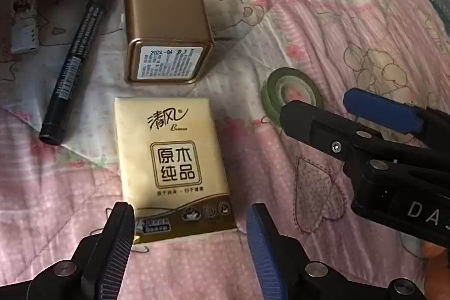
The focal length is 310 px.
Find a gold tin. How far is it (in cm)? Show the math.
Position in the image: (166, 31)
Opposite edges: (125, 30), (211, 30)
Span in the image = 211 - 125 = 86 px
Real span: about 4.7 cm
Distance from the camera = focal length * real span / span in the image = 310 * 4.7 / 86 = 16.9 cm
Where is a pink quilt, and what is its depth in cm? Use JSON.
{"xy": [341, 11], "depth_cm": 28.6}
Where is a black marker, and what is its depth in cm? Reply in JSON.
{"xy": [74, 65], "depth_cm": 17.0}
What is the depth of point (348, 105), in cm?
20.0
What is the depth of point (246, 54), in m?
0.22
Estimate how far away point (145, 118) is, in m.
0.15
